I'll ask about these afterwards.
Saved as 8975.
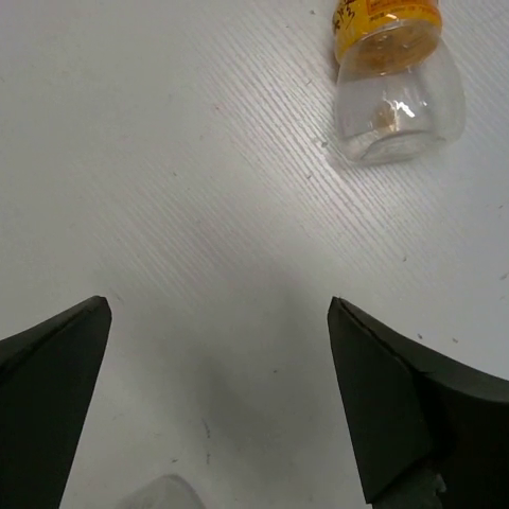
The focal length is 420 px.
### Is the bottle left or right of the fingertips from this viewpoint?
Right

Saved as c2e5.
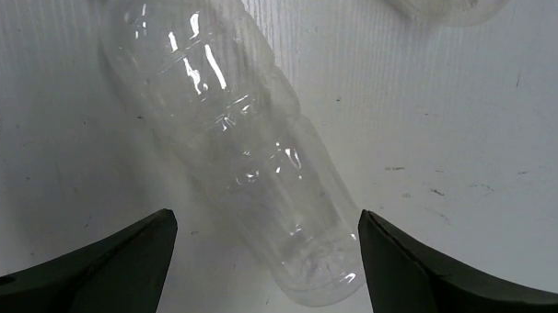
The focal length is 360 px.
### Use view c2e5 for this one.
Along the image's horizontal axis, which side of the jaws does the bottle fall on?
Left

